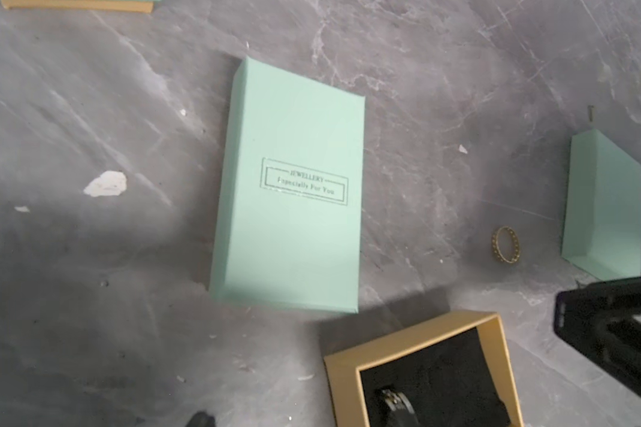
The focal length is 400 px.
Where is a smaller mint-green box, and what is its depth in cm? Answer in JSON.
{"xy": [286, 253], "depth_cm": 13.5}
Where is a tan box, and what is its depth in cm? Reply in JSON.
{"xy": [413, 338], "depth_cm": 16.5}
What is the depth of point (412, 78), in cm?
21.2
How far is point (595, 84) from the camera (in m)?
0.292
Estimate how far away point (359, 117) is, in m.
0.157
